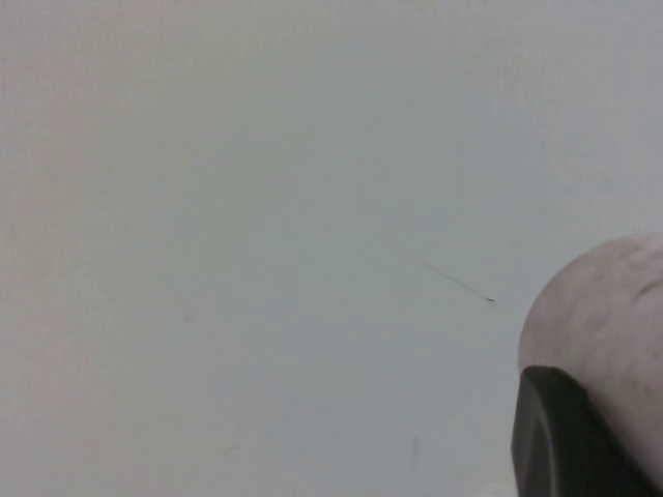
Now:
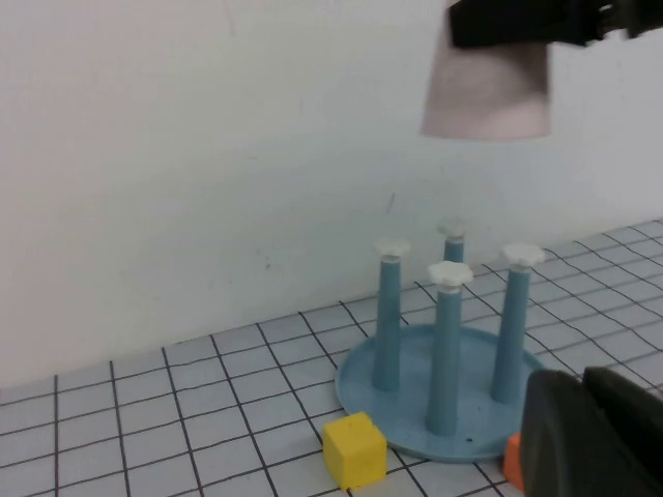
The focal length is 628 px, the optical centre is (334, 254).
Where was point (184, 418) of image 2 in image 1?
out of view
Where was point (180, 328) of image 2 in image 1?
out of view
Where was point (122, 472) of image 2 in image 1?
out of view
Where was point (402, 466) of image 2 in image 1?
out of view
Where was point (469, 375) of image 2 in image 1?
out of view
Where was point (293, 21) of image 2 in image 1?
[277, 292]
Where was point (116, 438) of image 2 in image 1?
out of view
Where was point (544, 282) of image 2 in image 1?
out of view
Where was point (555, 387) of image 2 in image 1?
on the gripper
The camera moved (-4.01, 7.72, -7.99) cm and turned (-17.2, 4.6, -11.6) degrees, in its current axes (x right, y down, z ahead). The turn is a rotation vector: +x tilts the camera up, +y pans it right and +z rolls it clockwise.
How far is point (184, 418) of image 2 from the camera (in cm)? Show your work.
In image 1: out of view, so can't triangulate
Estimated depth ≈ 55.5 cm
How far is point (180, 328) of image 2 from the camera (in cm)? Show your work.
In image 1: out of view, so can't triangulate
Estimated depth ≈ 66.1 cm
